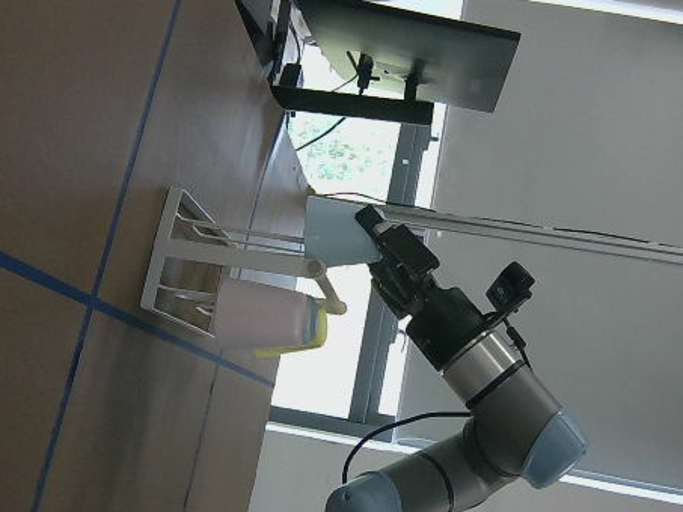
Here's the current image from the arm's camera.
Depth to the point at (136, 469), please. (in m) 0.770 metres.
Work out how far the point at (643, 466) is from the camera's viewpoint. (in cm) 236.8 centimetres.
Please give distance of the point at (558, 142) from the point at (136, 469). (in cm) 224.7 centimetres.
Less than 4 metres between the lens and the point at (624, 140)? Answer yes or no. Yes.
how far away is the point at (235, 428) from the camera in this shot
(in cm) 114.9 centimetres.
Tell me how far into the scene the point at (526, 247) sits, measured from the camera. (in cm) 254.3 centimetres.
